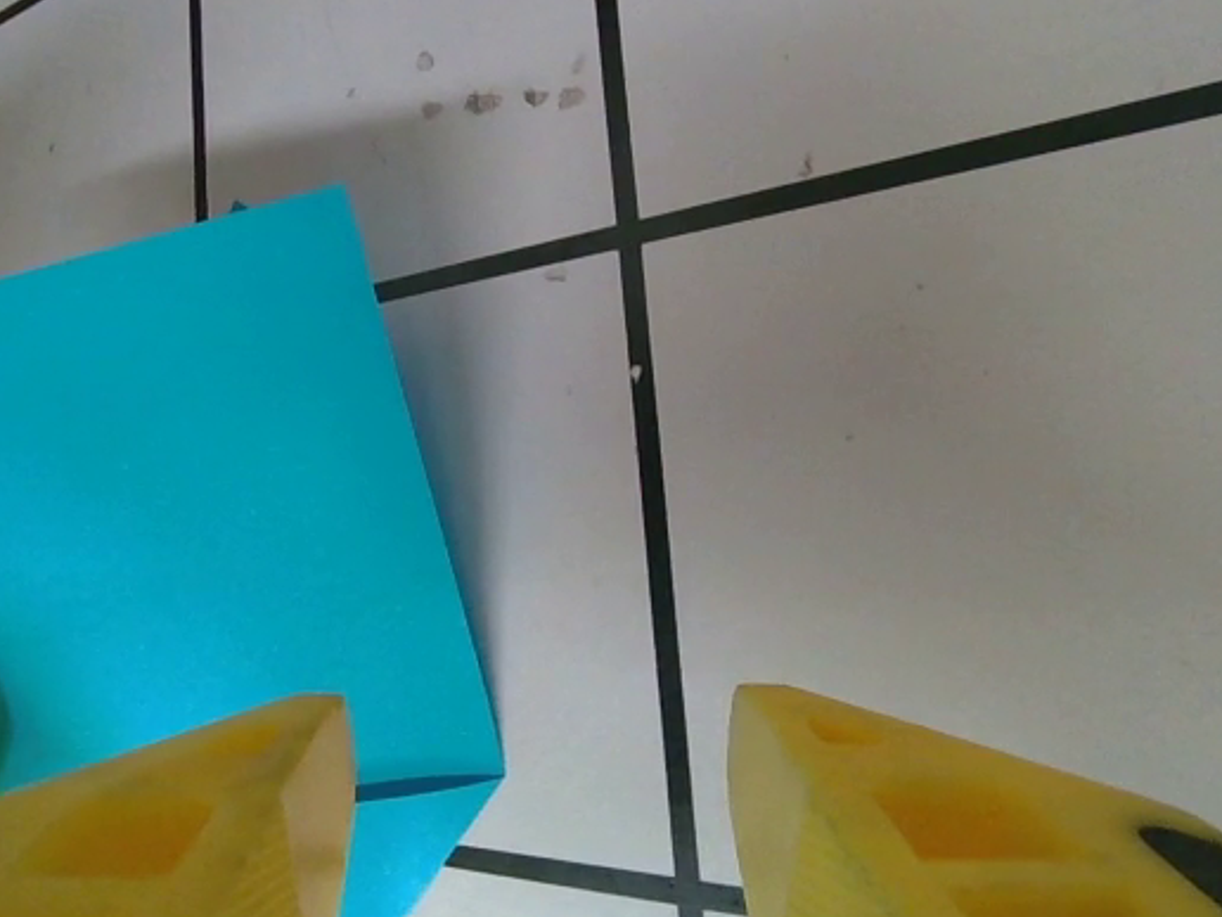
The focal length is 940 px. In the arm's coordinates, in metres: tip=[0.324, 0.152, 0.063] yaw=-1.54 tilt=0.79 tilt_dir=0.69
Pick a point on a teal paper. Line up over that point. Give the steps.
Teal paper: pixel (145, 460)
Spot straight below the gripper: (723, 666)
Error right in the image ≈ -0.083 m
Error up in the image ≈ 0.033 m
Image right, in the arm's axes = (cos(yaw), sin(yaw)) = (cos(-1.54), sin(-1.54)) = (0.031, -1.000)
Image up, in the arm's axes = (-sin(yaw), cos(yaw)) = (1.000, 0.031)
Move = error right × image right + error up × image up = -0.083 × (0.031, -1.000) + 0.033 × (1.000, 0.031) = (0.030, 0.084) m
Target = tip + move = (0.324, 0.152) + (0.030, 0.084) = (0.354, 0.236) m
Distance to move = √(0.030² + 0.084²) = 0.089 m
Lined up to begin with (within 0.02 m)? 0.089 ≥ 0.02, so no
